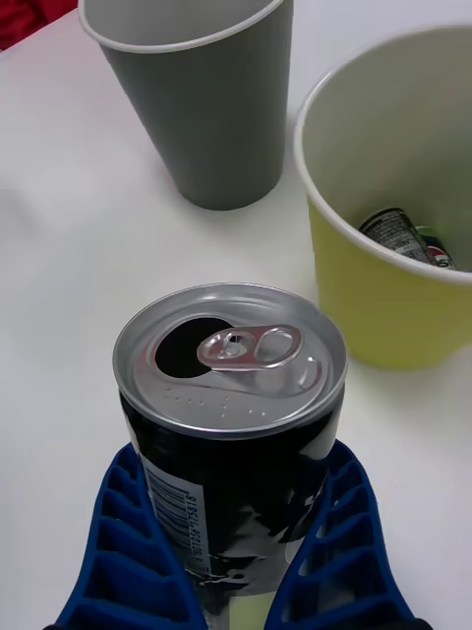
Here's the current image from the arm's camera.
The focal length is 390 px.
Input: What's the z-distance of the gray bin @ 211,118 from the camera? A rough figure will do.
Output: 15 in
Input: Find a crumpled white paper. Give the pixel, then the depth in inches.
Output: There isn't a crumpled white paper in this view.
